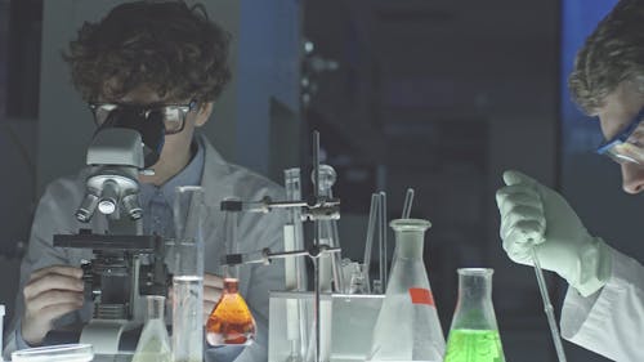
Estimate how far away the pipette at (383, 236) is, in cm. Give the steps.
Endpoints: (382, 191), (383, 292)
Actual span: about 12.2 cm
Span in the image = sqrt((383 - 382)^2 + (292 - 191)^2) = 101 px
Focal length: about 1490 px
Depth = focal length * actual span / span in the image = 1490 * 12.2 / 101 = 180.0 cm
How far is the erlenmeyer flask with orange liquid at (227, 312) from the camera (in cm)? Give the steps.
Endpoints: (229, 278), (229, 345)
Actual span: about 7.5 cm
Span in the image = 345 - 278 = 67 px
Depth = focal length * actual span / span in the image = 1490 * 7.5 / 67 = 166.8 cm
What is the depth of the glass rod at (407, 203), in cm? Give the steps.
Endpoints: (411, 187), (405, 219)
Actual span: about 3.7 cm
Span in the image = sqrt((411 - 405)^2 + (219 - 187)^2) = 33 px
Depth = focal length * actual span / span in the image = 1490 * 3.7 / 33 = 167.1 cm
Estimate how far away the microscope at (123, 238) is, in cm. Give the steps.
Endpoints: (112, 110), (115, 354)
Actual span: about 26.8 cm
Span in the image = sqrt((115 - 112)^2 + (354 - 110)^2) = 244 px
Depth = focal length * actual span / span in the image = 1490 * 26.8 / 244 = 163.7 cm
